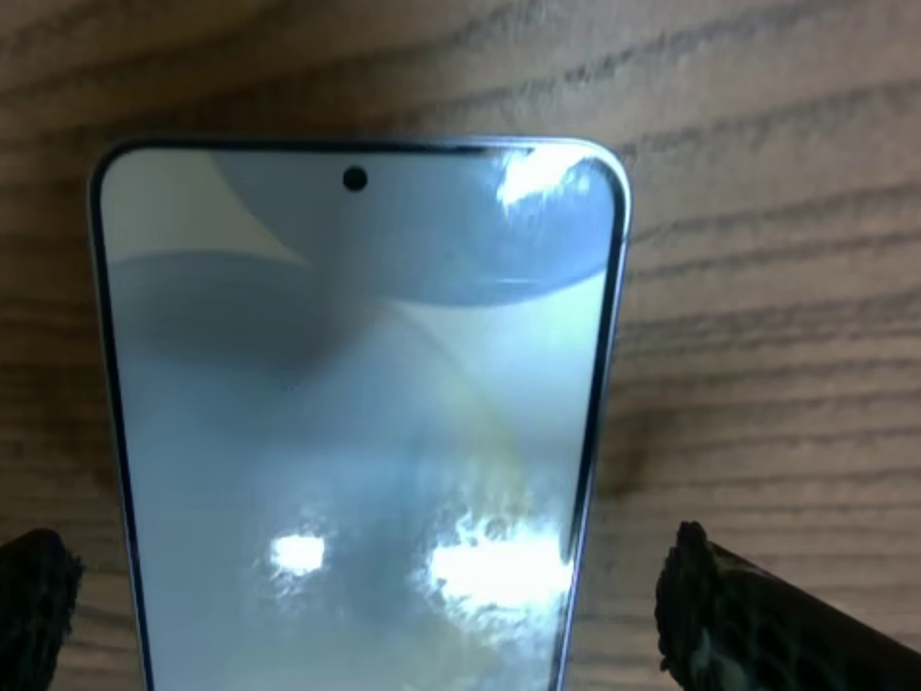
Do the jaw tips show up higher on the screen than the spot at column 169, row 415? No.
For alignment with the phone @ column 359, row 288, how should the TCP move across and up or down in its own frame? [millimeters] 1 millimeter left, 39 millimeters up.
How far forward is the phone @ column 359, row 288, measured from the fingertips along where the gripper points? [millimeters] 18 millimeters forward.
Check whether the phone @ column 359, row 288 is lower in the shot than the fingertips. No.
